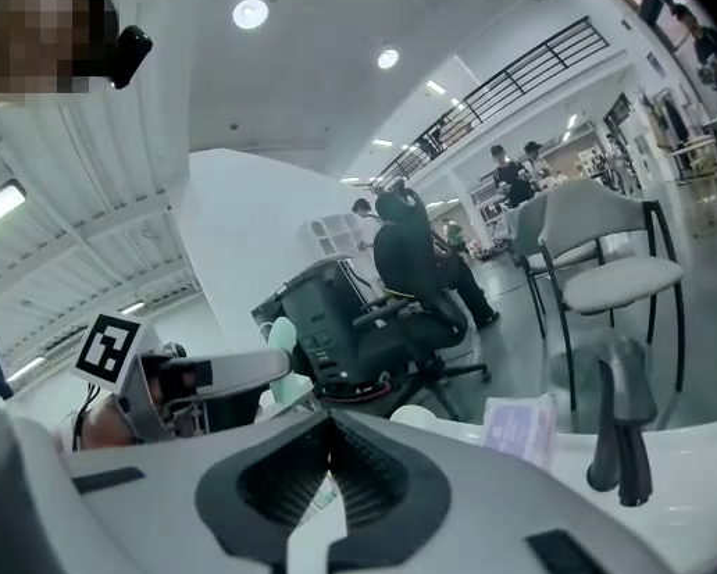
depth of the soap at [282, 334] - 19cm
deeper of the spot at pixel [249, 337] and the spot at pixel [420, 296] - the spot at pixel [249, 337]
front-most of the spot at pixel [182, 266], the spot at pixel [225, 191] - the spot at pixel [225, 191]
the spot at pixel [153, 293] vs the spot at pixel [225, 198] closest - the spot at pixel [225, 198]
the spot at pixel [271, 210] z distance from camera - 263cm
Distance (the soap at [282, 334], the spot at pixel [249, 337]) - 147cm
